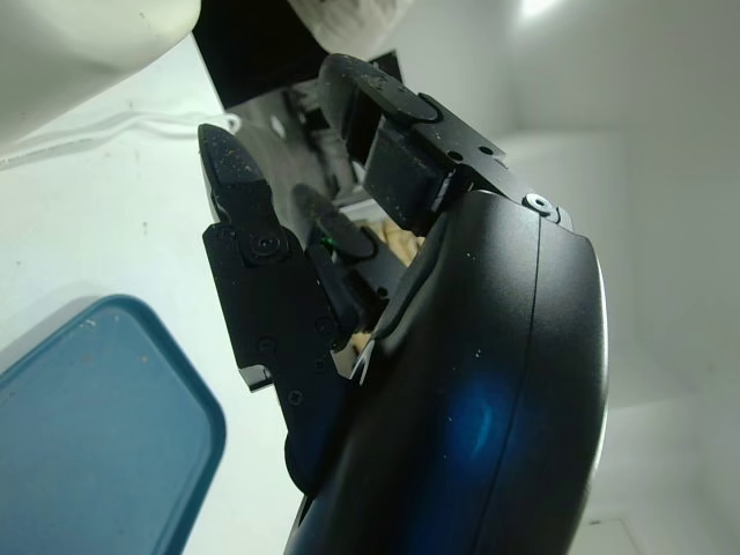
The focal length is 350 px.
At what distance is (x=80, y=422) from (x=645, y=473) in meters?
4.279

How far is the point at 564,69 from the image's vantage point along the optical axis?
320.8cm

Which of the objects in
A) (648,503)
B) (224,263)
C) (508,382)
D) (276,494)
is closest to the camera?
(508,382)

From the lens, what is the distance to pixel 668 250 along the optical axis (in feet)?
9.100

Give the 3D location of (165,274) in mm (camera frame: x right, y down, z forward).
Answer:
(-166, 3, 300)

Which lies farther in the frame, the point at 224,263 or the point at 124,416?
the point at 124,416

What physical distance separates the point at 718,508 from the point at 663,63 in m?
3.670

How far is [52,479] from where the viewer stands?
6.97 inches

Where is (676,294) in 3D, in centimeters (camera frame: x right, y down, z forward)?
(262.0, 18.7, 280.2)

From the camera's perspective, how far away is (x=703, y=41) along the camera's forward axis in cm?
211.9

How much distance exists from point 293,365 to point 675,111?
350.1cm

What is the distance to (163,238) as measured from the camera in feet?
1.017

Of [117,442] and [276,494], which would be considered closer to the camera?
[117,442]

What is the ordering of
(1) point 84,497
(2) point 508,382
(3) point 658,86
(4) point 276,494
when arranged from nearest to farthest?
(2) point 508,382
(1) point 84,497
(4) point 276,494
(3) point 658,86

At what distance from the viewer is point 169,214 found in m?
0.328

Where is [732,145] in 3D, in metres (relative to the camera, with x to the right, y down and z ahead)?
(2.415, -0.812, 2.140)

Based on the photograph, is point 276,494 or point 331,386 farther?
point 276,494

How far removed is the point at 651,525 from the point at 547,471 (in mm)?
4500

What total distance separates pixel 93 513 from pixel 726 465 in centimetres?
427.0

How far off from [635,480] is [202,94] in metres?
4.311

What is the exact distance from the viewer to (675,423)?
287.2cm

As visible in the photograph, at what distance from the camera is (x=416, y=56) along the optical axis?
11.698 ft

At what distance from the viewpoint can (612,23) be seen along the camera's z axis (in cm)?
266.1
